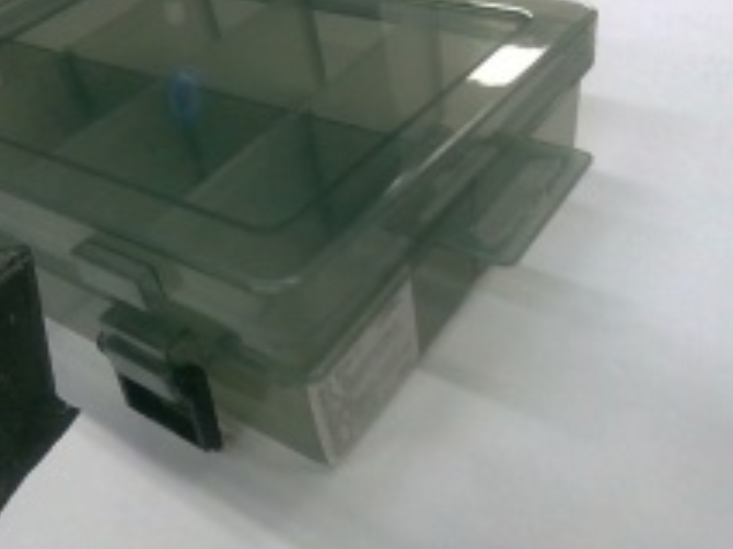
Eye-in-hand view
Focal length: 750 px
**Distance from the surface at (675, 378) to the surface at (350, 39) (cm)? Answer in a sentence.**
The direct distance between the surface at (350, 39) and the surface at (675, 378) works out to 14.3 cm.

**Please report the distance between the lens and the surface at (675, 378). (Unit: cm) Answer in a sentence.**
The distance between the lens and the surface at (675, 378) is 16.6 cm.

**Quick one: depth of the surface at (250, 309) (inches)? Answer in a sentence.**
Along the camera's viewing axis, the surface at (250, 309) is 5.5 in out.

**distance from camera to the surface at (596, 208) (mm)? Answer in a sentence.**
The surface at (596, 208) sits 212 mm from the camera.

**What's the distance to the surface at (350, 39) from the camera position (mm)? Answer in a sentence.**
From the lens, the surface at (350, 39) is about 240 mm away.

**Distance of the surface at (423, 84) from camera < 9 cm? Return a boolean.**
false

